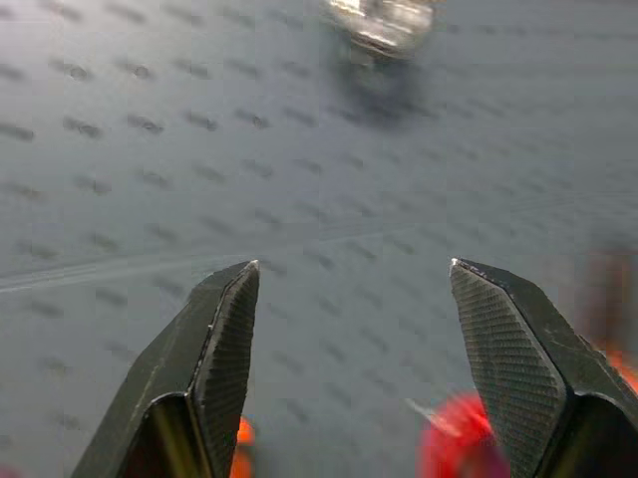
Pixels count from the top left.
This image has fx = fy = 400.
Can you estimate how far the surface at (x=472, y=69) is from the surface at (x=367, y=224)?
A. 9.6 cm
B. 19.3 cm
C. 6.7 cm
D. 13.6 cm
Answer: D.
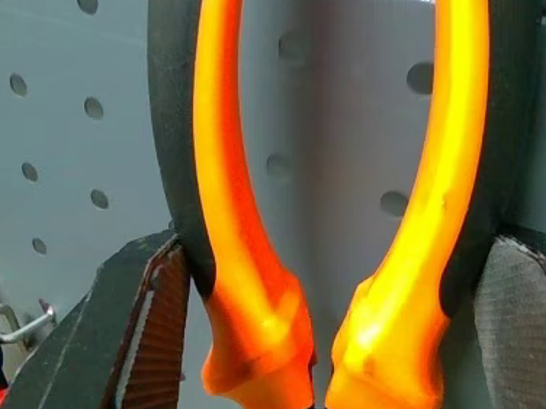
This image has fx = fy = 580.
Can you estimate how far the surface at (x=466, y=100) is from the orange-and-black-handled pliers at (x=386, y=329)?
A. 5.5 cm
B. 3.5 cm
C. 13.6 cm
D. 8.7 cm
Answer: B.
